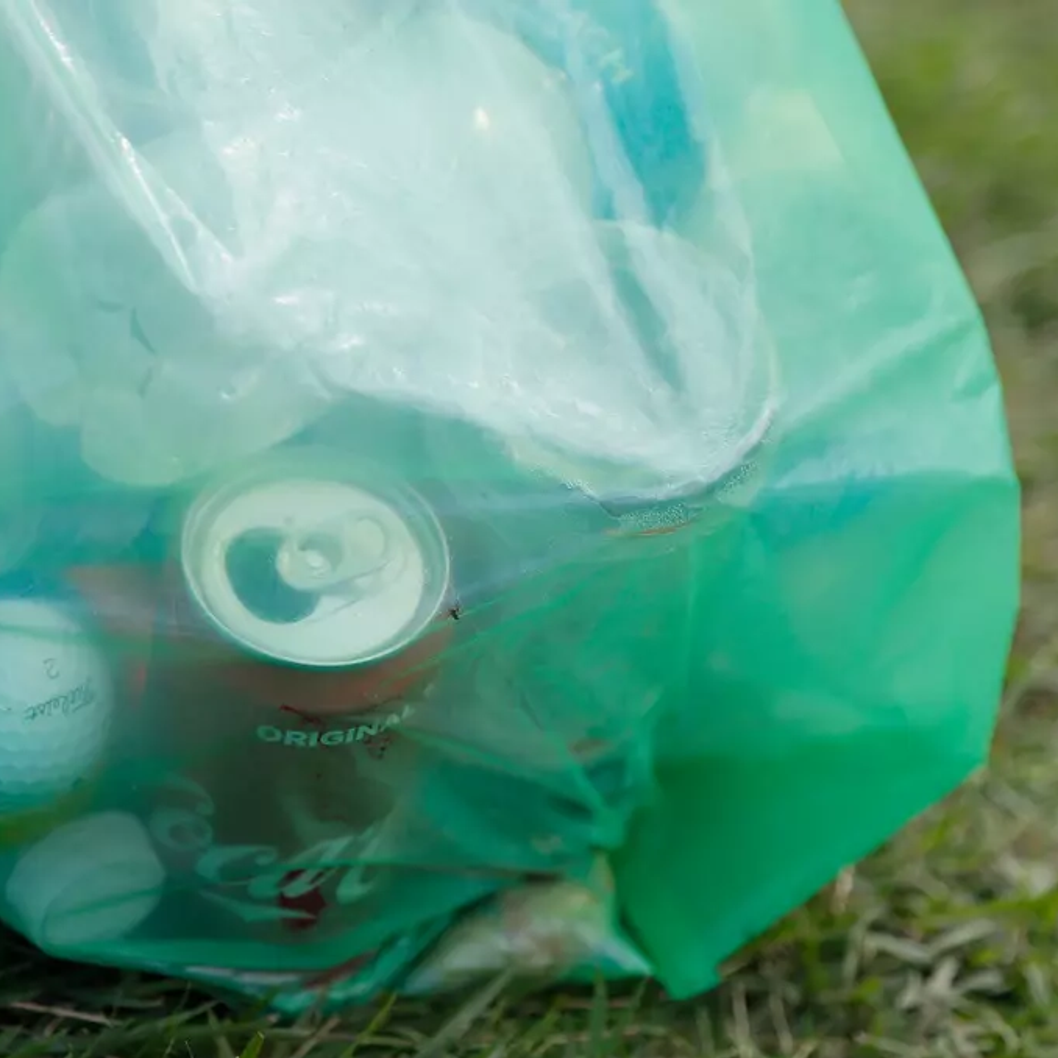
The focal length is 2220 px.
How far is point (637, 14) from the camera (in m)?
0.491
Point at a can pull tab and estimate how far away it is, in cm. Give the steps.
Pixel: (334, 553)
Endpoints: (276, 570), (389, 537)
Apparent size = √((389 - 276)² + (570 - 537)²) = 118 px
Real size ≈ 2.4 cm
Distance = focal length · real size / apparent size = 2220 · 2.4 / 118 = 45.2 cm
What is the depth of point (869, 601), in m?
0.499
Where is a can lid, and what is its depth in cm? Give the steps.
Pixel: (314, 564)
Endpoints: (183, 548), (448, 582)
Apparent size = √((448 - 183)² + (582 - 548)²) = 267 px
Real size ≈ 5.4 cm
Distance = focal length · real size / apparent size = 2220 · 5.4 / 267 = 44.9 cm
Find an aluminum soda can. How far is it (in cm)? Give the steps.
Pixel: (297, 685)
Endpoints: (269, 938), (325, 456)
Apparent size = √((325 - 269)² + (938 - 456)²) = 485 px
Real size ≈ 9.8 cm
Distance = focal length · real size / apparent size = 2220 · 9.8 / 485 = 44.9 cm
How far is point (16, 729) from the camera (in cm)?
45.0
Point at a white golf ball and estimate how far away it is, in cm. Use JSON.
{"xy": [10, 704], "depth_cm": 44.7}
